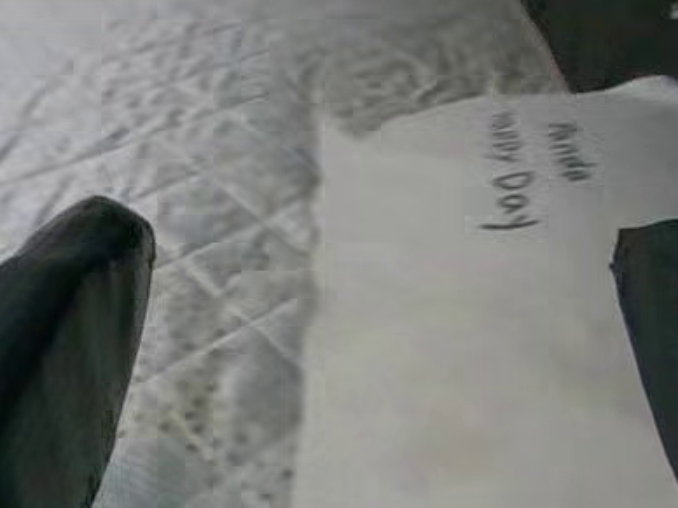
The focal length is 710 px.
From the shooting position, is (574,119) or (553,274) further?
(574,119)

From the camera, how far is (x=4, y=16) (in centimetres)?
99.3

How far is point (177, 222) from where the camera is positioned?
665mm

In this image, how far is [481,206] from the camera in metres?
0.435

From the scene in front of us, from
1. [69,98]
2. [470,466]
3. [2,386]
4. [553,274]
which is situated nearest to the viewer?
[2,386]

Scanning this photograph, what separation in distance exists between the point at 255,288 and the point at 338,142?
14.7 cm

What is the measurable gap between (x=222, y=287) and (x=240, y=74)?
1.276 ft

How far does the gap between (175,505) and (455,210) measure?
10.09 inches

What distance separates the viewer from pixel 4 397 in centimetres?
6.2

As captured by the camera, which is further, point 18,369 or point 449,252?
point 449,252

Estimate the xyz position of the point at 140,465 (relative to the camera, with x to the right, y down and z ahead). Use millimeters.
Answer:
(-131, 139, 475)

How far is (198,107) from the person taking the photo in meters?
0.828

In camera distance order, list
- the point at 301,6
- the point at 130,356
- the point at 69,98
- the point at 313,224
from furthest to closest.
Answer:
the point at 301,6 → the point at 69,98 → the point at 313,224 → the point at 130,356

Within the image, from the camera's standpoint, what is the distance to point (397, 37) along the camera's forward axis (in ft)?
3.295

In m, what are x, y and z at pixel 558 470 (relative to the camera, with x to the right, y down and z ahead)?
(0.094, 0.092, 0.311)

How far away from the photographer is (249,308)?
1.936 feet

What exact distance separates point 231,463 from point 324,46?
650 mm

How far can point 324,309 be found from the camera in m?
0.467

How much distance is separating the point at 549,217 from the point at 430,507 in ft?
0.622

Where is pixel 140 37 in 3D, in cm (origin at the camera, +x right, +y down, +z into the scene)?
(-27.5, -30.1, 96.2)

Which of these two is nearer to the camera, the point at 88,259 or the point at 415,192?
the point at 88,259

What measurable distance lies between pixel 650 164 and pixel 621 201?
0.188 ft

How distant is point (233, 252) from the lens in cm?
64.1
